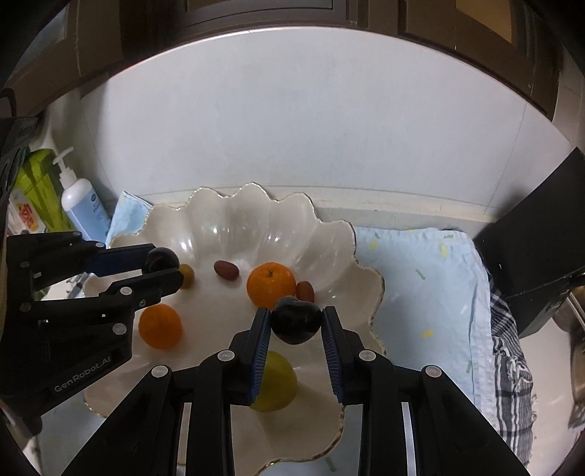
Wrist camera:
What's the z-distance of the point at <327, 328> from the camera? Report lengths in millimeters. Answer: 101 millimeters
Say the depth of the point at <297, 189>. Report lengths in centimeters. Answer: 26.7 centimeters
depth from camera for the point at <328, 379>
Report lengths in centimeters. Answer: 14.3 centimeters
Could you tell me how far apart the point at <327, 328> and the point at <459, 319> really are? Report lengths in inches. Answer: 7.8 inches
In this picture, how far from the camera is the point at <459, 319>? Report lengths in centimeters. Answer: 19.7 centimeters
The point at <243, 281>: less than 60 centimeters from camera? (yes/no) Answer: Yes
